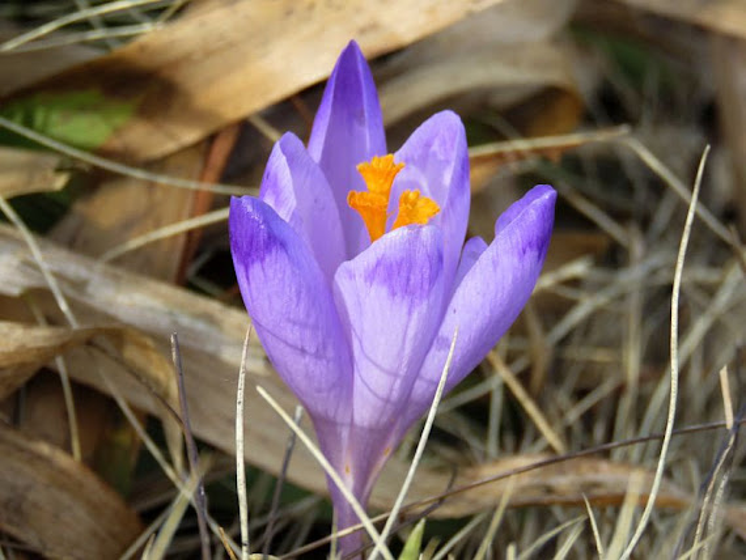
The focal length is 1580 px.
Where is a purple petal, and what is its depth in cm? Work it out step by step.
Pixel: (388, 335)
Opposite edges: (361, 497), (406, 228)
Apparent span = √((406 - 361)² + (497 - 228)²) = 273 px
Actual span ≈ 3.5 cm
Distance from the camera = focal length · actual span / apparent span = 1580 · 3.5 / 273 = 20.3 cm
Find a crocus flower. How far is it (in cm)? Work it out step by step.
Pixel: (374, 274)
Opposite edges: (347, 548), (359, 50)
Apparent span = √((359 - 347)² + (548 - 50)²) = 498 px
Actual span ≈ 6.5 cm
Distance from the camera = focal length · actual span / apparent span = 1580 · 6.5 / 498 = 20.6 cm
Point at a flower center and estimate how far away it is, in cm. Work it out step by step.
Pixel: (381, 195)
Opposite edges: (357, 170), (423, 224)
Apparent span = √((423 - 357)² + (224 - 170)²) = 85 px
Actual span ≈ 1.1 cm
Distance from the camera = focal length · actual span / apparent span = 1580 · 1.1 / 85 = 20.4 cm
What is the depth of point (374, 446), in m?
0.22
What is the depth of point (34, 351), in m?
0.23
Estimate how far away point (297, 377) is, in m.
0.20
